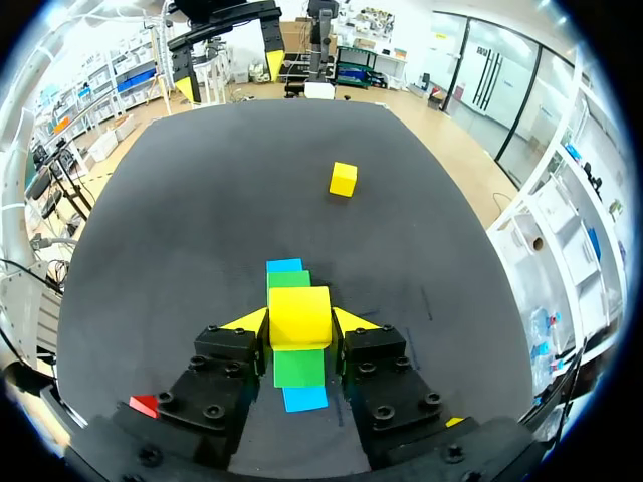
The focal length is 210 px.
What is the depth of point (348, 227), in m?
0.246
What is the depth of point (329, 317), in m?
0.097
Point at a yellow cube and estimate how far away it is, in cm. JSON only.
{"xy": [345, 173], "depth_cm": 25.7}
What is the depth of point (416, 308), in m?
0.191
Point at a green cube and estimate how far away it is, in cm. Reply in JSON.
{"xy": [297, 369], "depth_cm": 10.7}
